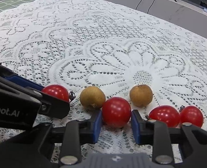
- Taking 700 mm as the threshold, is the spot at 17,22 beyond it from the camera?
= No.
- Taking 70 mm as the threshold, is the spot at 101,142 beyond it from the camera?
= Yes.
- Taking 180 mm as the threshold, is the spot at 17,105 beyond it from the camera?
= No.
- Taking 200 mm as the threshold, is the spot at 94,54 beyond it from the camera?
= Yes.
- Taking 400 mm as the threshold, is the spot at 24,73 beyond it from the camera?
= No.
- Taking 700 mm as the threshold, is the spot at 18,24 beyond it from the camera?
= No.
